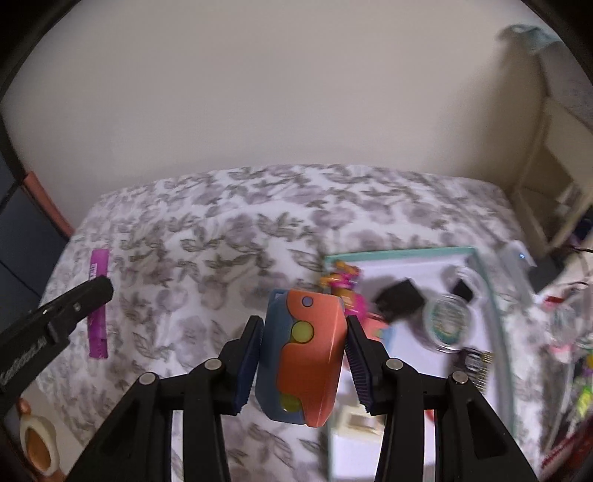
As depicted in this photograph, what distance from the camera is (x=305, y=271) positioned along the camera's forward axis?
315 millimetres

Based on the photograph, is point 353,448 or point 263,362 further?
point 353,448

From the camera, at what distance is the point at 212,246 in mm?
363

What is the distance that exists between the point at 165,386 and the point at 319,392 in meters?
0.068

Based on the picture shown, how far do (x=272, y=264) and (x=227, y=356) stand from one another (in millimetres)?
247

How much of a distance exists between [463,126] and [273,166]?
0.426 m

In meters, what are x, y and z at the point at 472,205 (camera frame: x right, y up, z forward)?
(0.337, 0.110, 0.346)

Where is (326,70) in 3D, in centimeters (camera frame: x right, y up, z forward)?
(4.6, 34.0, 30.0)

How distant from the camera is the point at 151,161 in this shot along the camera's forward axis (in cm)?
50.3

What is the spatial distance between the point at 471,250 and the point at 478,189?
0.719 feet

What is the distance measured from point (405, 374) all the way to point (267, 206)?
364 millimetres

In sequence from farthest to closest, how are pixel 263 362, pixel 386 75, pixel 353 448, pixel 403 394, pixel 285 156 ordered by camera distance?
pixel 285 156 > pixel 386 75 > pixel 353 448 > pixel 263 362 > pixel 403 394

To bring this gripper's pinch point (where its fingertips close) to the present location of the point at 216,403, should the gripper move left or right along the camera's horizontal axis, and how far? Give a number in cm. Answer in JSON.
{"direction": "left", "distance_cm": 3.0}

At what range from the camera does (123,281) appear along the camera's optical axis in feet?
1.147

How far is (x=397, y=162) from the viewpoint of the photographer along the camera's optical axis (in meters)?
0.419

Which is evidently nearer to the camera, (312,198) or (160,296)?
(160,296)

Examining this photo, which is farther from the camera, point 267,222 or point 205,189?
point 205,189

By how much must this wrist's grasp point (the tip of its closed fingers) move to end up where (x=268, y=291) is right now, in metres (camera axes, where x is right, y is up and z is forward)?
(-0.044, -0.004, 0.175)

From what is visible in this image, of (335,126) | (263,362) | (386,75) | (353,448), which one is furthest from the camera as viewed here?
(335,126)

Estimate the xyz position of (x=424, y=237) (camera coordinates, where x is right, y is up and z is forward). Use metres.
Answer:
(0.195, 0.038, 0.320)

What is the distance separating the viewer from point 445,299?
229 mm

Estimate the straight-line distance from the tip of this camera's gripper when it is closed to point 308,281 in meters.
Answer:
0.177

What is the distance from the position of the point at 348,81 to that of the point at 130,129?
56.9 cm

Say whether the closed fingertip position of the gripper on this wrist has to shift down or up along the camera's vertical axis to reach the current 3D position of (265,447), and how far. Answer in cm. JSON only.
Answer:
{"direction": "down", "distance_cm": 17.3}

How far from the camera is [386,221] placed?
1.133ft

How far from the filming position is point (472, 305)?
0.246 m

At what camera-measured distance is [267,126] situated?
40.8 cm
